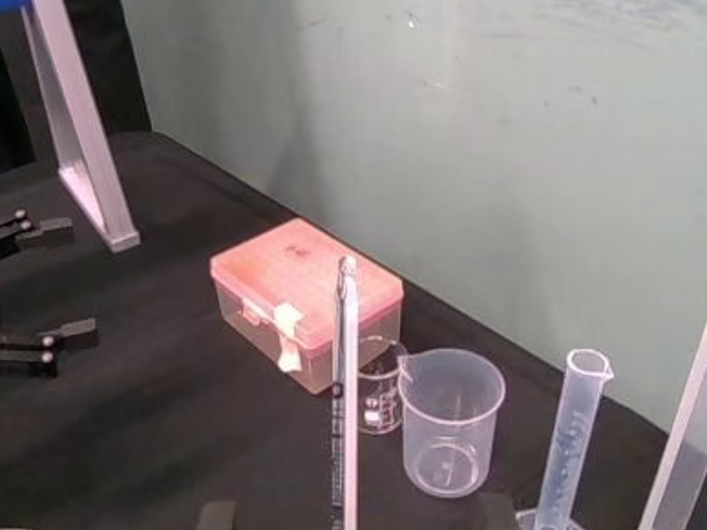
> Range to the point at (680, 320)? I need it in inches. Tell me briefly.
Looks like 28.4in.
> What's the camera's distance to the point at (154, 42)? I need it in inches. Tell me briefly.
Around 54.4in.
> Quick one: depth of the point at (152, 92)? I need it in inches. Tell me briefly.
About 58.1in from the camera.
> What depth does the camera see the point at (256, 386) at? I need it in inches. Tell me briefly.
Around 19.0in.
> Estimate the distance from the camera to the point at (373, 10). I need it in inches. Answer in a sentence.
I'd estimate 34.4in.
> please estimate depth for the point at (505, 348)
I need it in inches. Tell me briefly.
About 20.0in from the camera.
